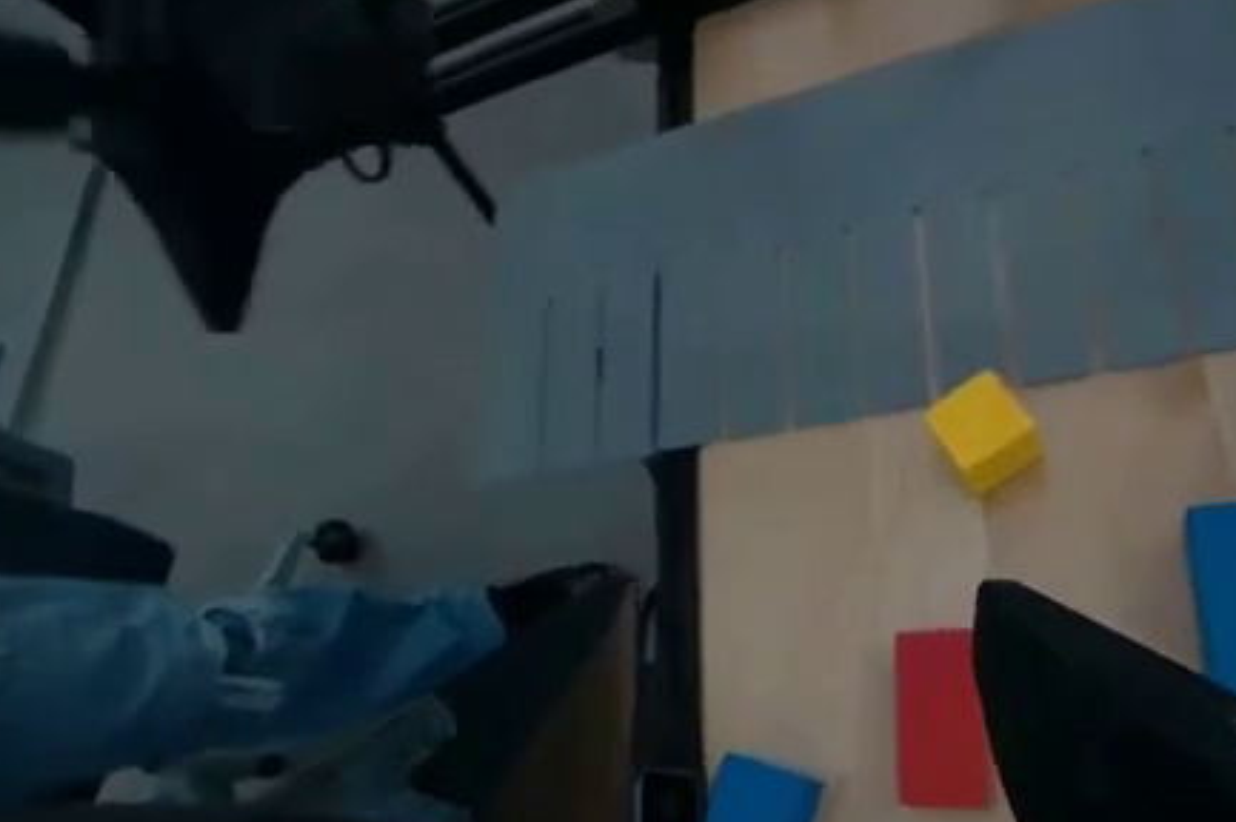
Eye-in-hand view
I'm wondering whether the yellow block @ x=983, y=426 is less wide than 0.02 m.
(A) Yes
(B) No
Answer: (B) No
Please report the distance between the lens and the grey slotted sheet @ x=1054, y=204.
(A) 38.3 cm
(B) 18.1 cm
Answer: (A) 38.3 cm
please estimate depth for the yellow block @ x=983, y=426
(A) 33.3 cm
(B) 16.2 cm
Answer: (A) 33.3 cm
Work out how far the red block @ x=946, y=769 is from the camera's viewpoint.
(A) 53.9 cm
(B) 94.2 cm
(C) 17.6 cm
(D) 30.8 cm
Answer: (D) 30.8 cm
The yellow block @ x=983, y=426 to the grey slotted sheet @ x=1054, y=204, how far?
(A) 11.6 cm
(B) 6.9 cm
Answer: (A) 11.6 cm
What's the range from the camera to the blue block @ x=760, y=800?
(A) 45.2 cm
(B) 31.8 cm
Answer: (B) 31.8 cm
